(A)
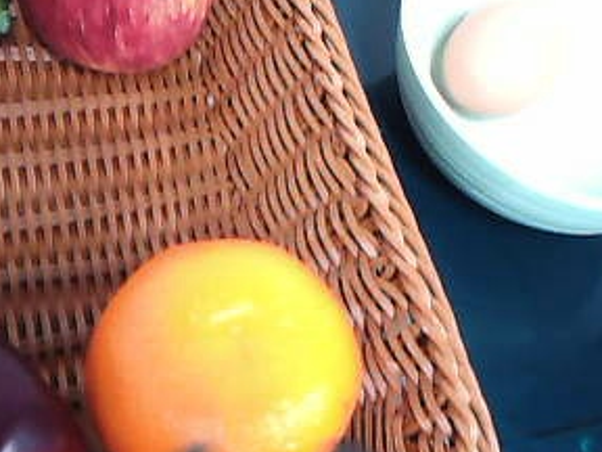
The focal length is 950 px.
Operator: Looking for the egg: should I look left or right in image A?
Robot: Right.
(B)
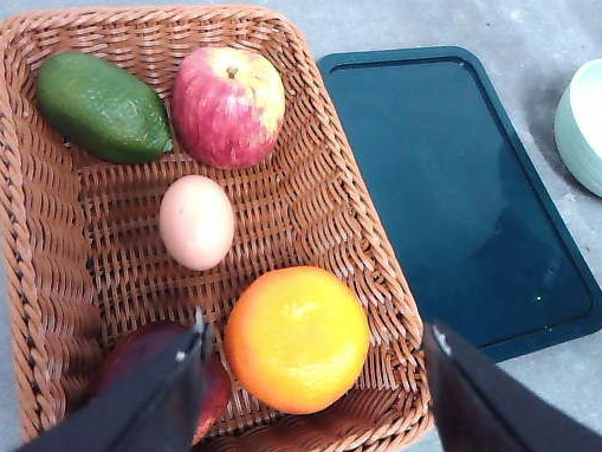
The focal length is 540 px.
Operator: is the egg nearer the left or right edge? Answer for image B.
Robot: Left.
